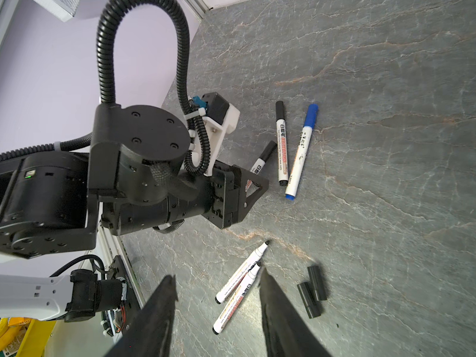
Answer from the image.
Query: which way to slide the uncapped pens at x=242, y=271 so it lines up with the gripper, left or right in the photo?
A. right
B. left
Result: B
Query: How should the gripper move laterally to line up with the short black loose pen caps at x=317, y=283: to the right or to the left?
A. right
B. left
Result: A
